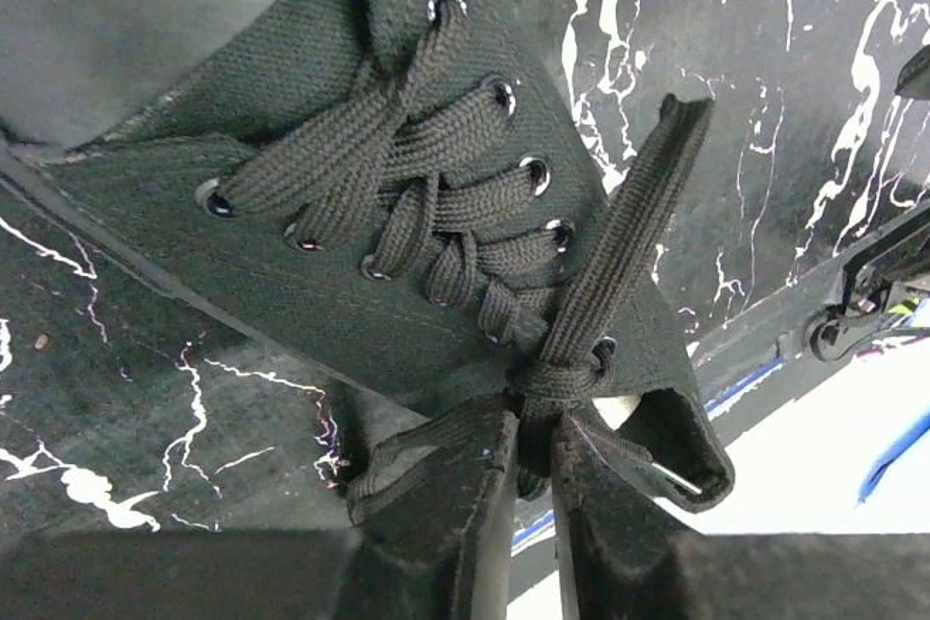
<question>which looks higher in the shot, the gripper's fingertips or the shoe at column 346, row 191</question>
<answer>the shoe at column 346, row 191</answer>
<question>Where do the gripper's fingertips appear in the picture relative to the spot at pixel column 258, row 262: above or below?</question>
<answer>below</answer>
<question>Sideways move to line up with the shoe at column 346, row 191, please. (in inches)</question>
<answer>1.2 to the left</answer>
